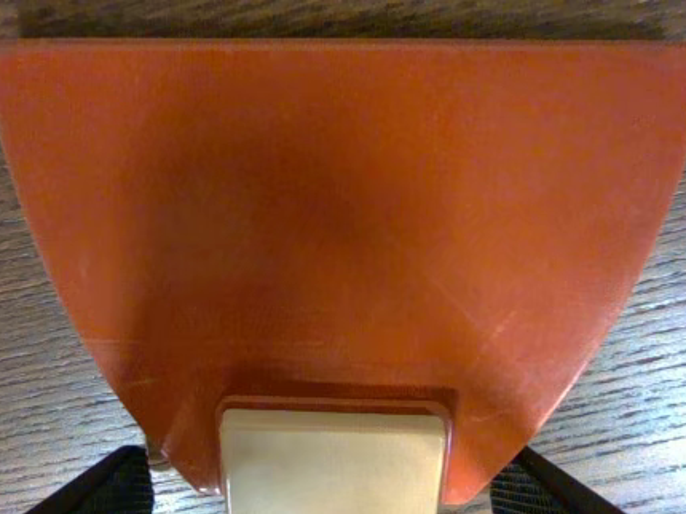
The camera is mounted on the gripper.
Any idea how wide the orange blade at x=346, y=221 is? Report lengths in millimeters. 53 millimeters
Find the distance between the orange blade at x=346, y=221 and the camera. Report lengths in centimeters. 7.3 centimeters
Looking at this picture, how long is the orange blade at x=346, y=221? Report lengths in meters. 0.087 meters
